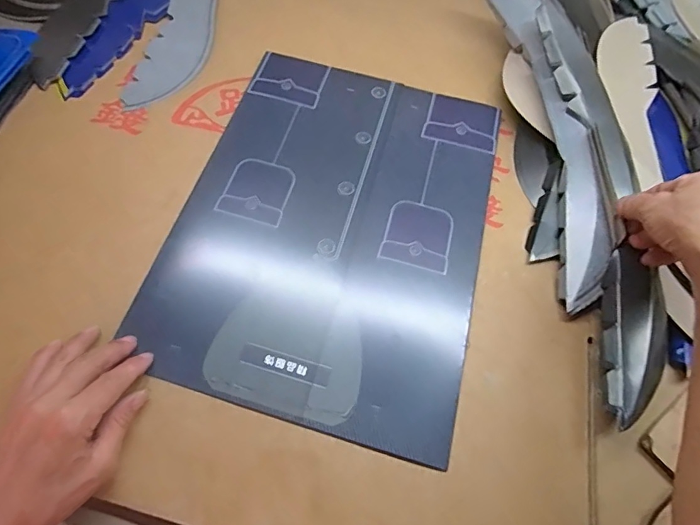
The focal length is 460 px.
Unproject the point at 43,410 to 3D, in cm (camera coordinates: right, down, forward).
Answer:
(-20.1, 9.7, 29.0)

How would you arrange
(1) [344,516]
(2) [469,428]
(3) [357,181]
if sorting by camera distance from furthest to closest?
(3) [357,181] → (2) [469,428] → (1) [344,516]

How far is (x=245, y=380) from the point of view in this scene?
363 millimetres

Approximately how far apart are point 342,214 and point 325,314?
10.3 centimetres

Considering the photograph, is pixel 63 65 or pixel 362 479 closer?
pixel 362 479

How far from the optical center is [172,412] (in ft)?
1.134

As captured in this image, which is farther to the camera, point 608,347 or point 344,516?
point 608,347

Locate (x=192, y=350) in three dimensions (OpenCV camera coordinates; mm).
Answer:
(-129, 72, 369)

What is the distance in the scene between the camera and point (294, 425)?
0.354 metres

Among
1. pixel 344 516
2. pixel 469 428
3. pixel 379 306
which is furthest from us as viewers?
pixel 379 306

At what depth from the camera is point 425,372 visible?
1.260ft

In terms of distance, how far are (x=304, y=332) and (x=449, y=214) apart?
0.604 ft

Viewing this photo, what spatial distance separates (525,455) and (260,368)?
217 mm

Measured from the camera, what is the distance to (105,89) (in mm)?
490

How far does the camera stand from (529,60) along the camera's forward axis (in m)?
0.531

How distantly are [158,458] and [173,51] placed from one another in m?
0.440

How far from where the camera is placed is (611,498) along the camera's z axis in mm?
362

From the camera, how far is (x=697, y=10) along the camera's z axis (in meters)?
0.622

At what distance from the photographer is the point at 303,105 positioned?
1.648 ft

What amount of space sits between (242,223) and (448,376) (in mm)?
228

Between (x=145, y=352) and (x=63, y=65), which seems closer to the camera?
(x=145, y=352)

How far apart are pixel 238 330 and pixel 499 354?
0.223 m

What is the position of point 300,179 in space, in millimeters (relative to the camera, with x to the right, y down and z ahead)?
(-50, -83, 457)
